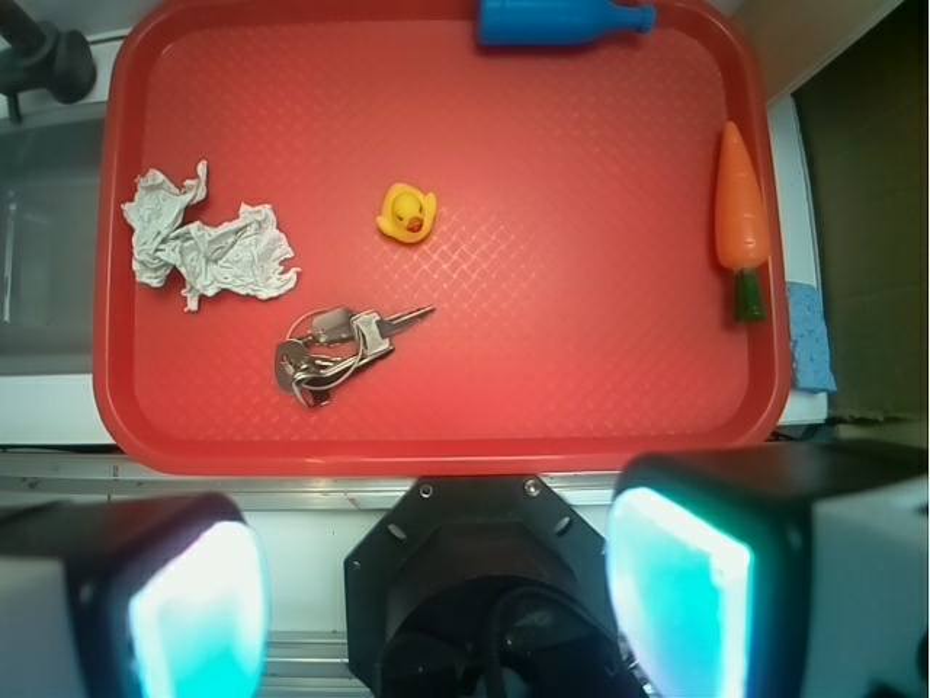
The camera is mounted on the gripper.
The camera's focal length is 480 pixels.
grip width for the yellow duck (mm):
31
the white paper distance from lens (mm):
260
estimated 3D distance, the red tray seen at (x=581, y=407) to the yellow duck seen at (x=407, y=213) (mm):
152
